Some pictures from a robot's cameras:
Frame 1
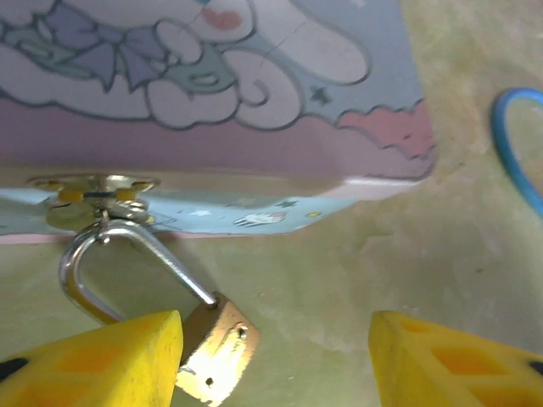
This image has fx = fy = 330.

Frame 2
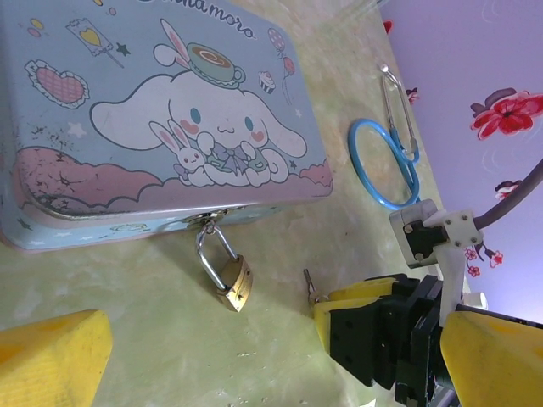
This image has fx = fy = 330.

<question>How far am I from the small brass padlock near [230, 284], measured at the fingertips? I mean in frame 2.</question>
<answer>I estimate 120mm.</answer>
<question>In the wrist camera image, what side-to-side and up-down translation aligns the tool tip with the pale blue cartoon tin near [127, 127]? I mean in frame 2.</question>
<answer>About 60mm to the left and 34mm up.</answer>
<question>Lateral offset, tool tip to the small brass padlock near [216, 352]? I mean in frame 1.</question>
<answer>My estimate is 19mm to the left.</answer>
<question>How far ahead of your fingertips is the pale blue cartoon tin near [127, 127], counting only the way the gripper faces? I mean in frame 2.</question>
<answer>61mm ahead.</answer>
